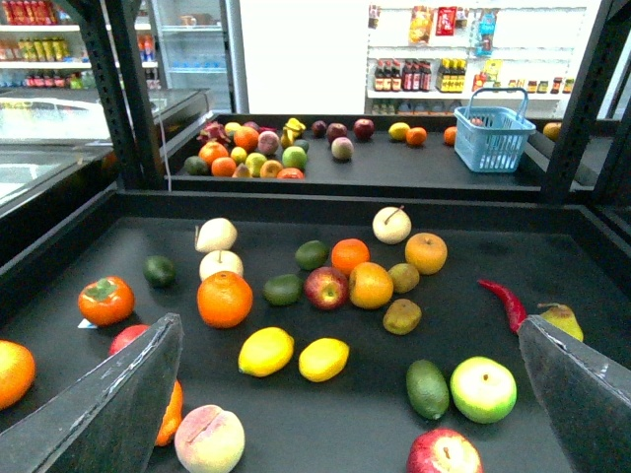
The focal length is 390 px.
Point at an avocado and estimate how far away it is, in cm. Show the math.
Location: (427, 387)
Edge pixels: (417, 361), (436, 419)
Size in the image = √((436 - 417)² + (419 - 361)²) = 61 px
True size ≈ 8.4 cm
Depth = focal length · true size / size in the image = 390 · 8.4 / 61 = 53.7 cm
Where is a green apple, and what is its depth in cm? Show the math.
Location: (483, 387)
Edge pixels: (460, 412), (505, 367)
Size in the image = √((505 - 460)² + (412 - 367)²) = 64 px
True size ≈ 9.0 cm
Depth = focal length · true size / size in the image = 390 · 9.0 / 64 = 54.8 cm
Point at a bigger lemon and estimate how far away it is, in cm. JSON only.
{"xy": [267, 351], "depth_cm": 60.0}
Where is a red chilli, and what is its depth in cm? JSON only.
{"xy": [515, 309], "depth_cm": 72.7}
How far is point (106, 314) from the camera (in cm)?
67.5
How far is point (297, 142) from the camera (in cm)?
170.7
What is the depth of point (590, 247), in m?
0.94
